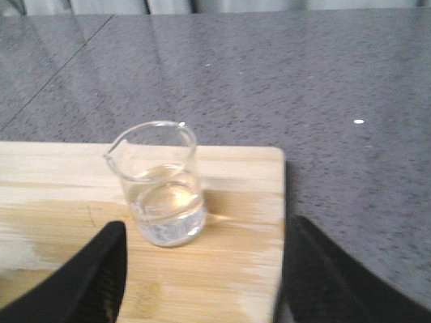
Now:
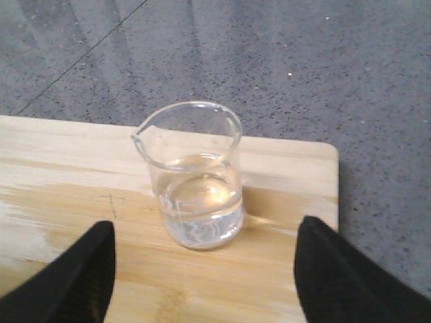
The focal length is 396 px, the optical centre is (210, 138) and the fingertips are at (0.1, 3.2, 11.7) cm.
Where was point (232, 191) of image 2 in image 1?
[193, 194]
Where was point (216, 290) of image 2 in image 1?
[185, 278]
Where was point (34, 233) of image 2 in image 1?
[22, 246]
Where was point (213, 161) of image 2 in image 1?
[176, 170]
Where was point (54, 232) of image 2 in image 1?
[41, 243]
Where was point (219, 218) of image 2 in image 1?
[184, 219]
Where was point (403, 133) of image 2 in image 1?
[340, 133]
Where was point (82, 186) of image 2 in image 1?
[62, 201]
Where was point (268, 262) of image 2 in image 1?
[228, 252]
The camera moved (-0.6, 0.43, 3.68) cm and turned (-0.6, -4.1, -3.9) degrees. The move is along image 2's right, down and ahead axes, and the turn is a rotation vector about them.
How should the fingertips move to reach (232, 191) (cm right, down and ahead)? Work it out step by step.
Match in image 1: (193, 194)
Lens distortion: small
Without the rotation = (193, 194) rotated by (0.6, 4.1, 3.9) degrees = (218, 189)
Shift in x = 218 - 232 = -14 px
Pixels from centre = 218 - 210 = 8 px
Depth = (focal length * move right - pixels from centre * move ahead) / shift = (396 * (-0.6) - 8 * 3.68) / (-14) = (-237.6 - 29.44) / (-14) = -267.04 / (-14) = 19.1 cm
Right of the camera = (x - centre x) * depth / focal length = (232 - 210) * 19.1 / 396 = 1.1 cm
Down from the camera = (y - centre y) * depth / focal length = (191 - 138) * 19.1 / 396 = 2.6 cm
From the fingertips = (right, down, depth) - fingertips = (1.1, 2.6, 19.1) - (0.1, 3.2, 11.7) = (1.0, -0.6, 7.4) cm
Would closing now pinch that exact spot? no
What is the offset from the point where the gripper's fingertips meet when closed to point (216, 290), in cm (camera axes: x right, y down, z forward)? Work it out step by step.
Match in image 1: (185, 278)
Lens distortion: small
Without the rotation = (185, 278) rotated by (0.6, 4.1, 3.9) degrees = (204, 272)
Shift in y = 272 - 290 = -18 px
Pixels from centre = 272 - 138 = 134 px
Depth = (focal length * move down - pixels from centre * move ahead) / shift = (396 * 0.43 - 134 * 3.68) / (-18) = (170.28 - 493.12) / (-18) = -322.84 / (-18) = 17.9 cm
Right of the camera = (x - centre x) * depth / focal length = (216 - 210) * 17.9 / 396 = 0.3 cm
Down from the camera = (y - centre y) * depth / focal length = (290 - 138) * 17.9 / 396 = 6.9 cm
From the fingertips = (right, down, depth) - fingertips = (0.3, 6.9, 17.9) - (0.1, 3.2, 11.7) = (0.2, 3.7, 6.2) cm
Would closing now pinch that exact spot? no
